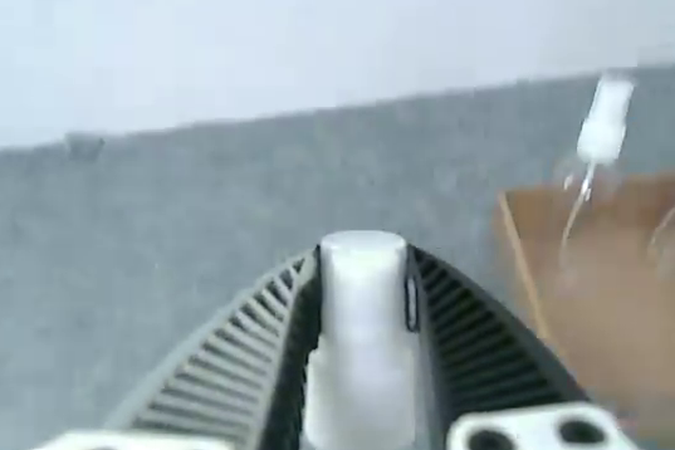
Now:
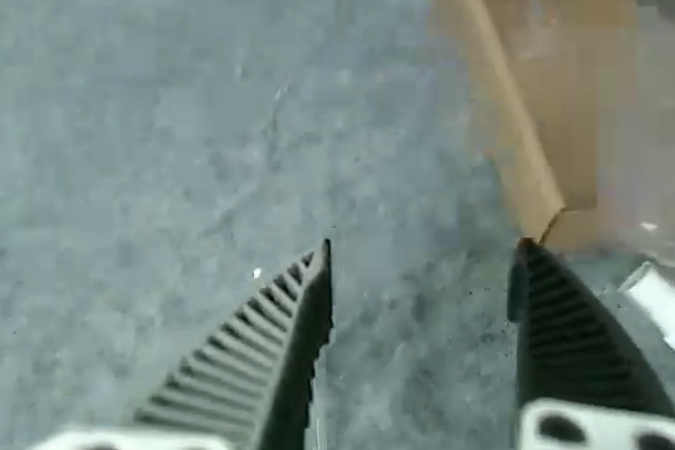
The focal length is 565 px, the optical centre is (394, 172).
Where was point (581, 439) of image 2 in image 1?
on the gripper
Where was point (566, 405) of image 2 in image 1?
on the gripper
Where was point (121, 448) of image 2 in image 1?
on the gripper
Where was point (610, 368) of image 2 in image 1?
on the gripper
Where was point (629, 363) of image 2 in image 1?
on the gripper
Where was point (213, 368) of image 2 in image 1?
on the gripper
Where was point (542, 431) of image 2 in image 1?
on the gripper
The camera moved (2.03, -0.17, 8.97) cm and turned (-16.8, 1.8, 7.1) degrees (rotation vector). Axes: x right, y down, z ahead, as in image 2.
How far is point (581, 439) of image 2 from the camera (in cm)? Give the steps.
In image 1: it moves with the camera, so can't triangulate
Estimated depth ≈ 7.3 cm
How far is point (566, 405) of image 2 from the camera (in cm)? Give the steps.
In image 1: it moves with the camera, so can't triangulate
Estimated depth ≈ 7.8 cm
